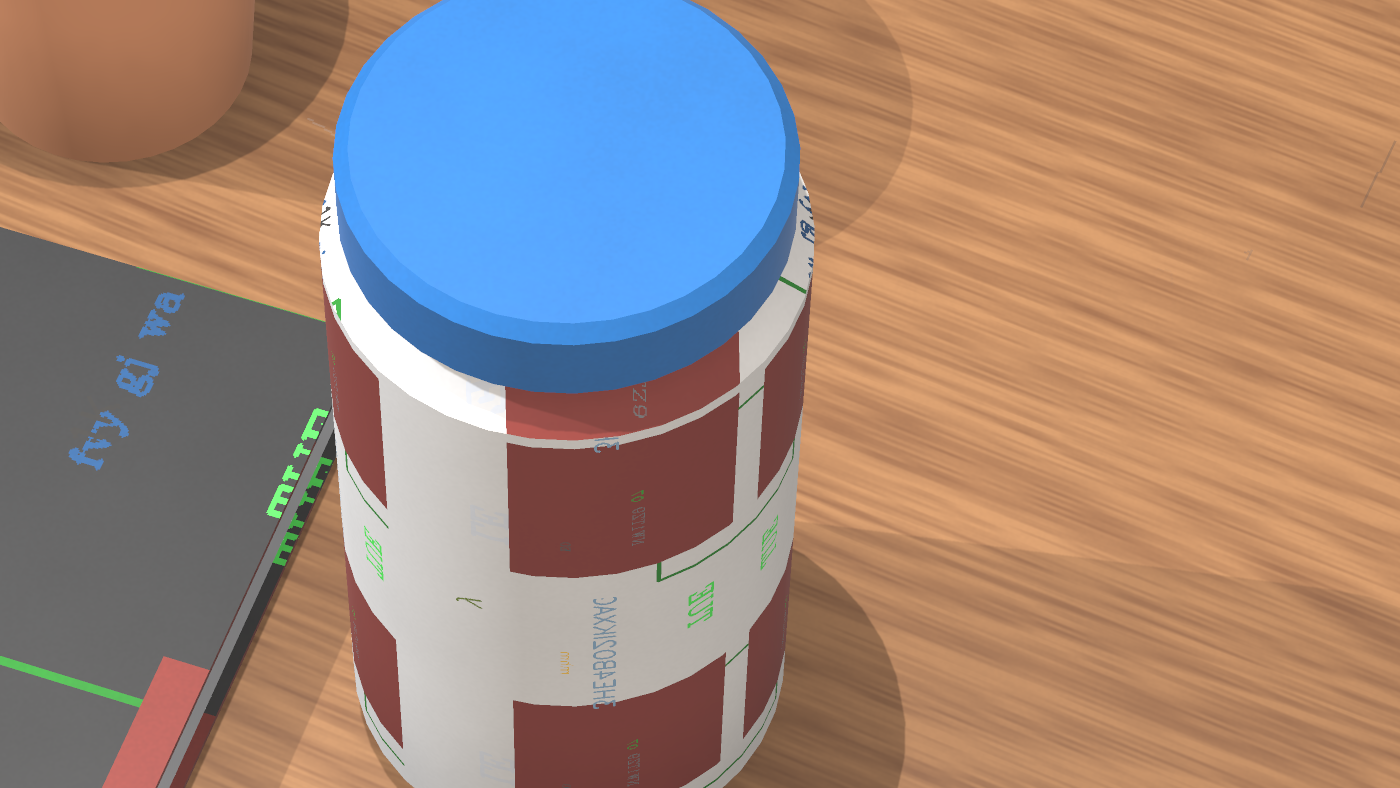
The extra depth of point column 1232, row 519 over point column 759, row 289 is 0.134 metres.
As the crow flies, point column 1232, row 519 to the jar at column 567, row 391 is 0.173 metres.
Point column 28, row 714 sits 0.678 metres from the camera.
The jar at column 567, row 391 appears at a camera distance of 0.582 metres.
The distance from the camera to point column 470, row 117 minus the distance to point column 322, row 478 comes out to -0.129 metres.
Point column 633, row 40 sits 0.598 metres from the camera.
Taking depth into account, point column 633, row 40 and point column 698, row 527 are 0.068 metres apart.
